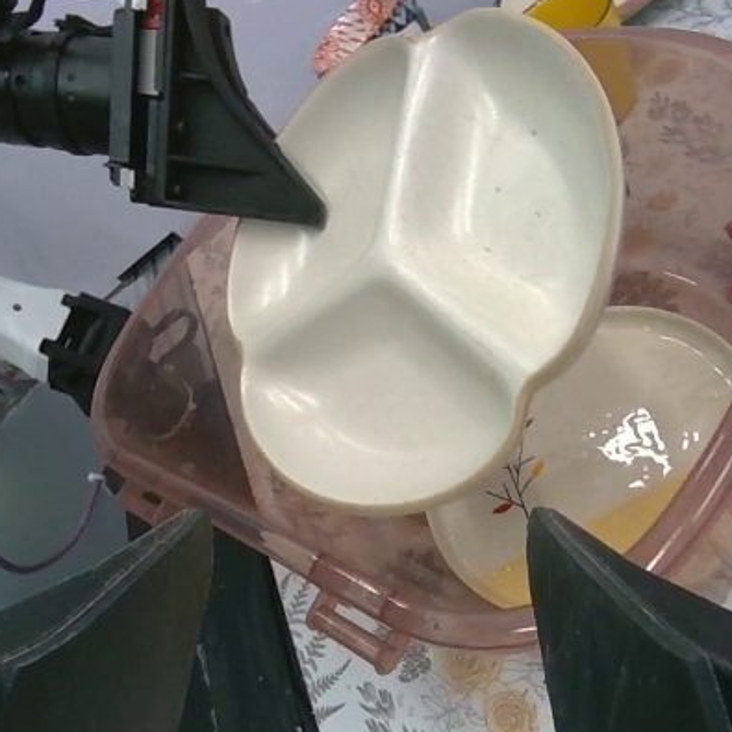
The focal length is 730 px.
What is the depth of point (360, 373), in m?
0.32
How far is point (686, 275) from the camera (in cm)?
47.6
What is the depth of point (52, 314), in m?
0.58
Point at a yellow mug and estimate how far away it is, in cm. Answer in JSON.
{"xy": [579, 6], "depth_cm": 56.0}
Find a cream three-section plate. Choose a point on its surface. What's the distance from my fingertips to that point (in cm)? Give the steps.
Where the fingertips would meet: at (368, 524), depth: about 14.9 cm
Cream three-section plate: at (401, 330), depth: about 30.6 cm
Forward = object depth - fingertip depth = 30.6 - 14.9 = 15.7 cm
Right of the fingertips: about 1.2 cm
Down from the fingertips: about -6.1 cm
Total distance = sqrt(forward^2 + right^2 + down^2) = sqrt(15.7^2 + 1.2^2 + (-6.1)^2) = 16.9 cm
